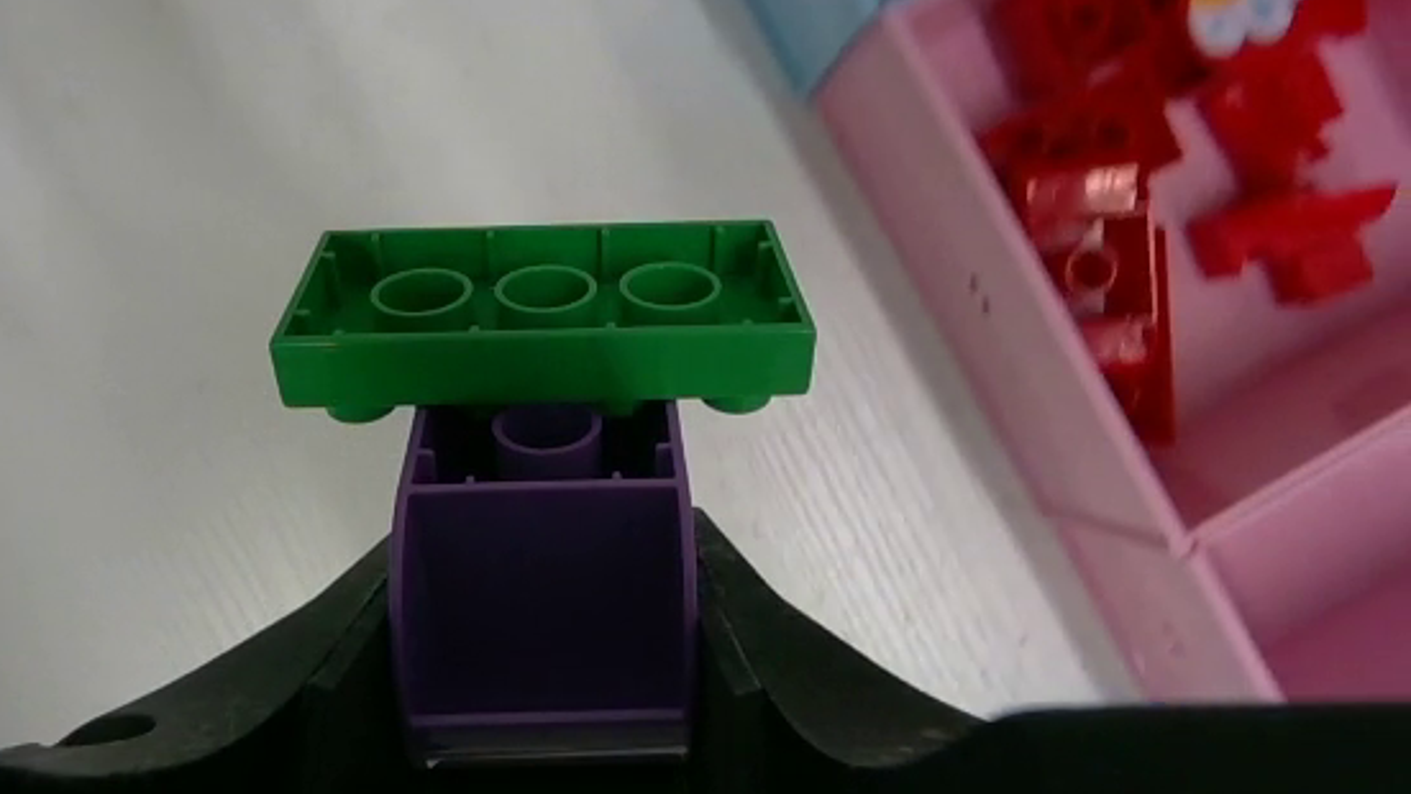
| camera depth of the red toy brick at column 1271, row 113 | 0.296 m |
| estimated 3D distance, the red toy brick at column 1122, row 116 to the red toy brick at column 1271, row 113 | 0.052 m |
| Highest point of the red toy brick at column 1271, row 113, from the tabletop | 0.024 m |
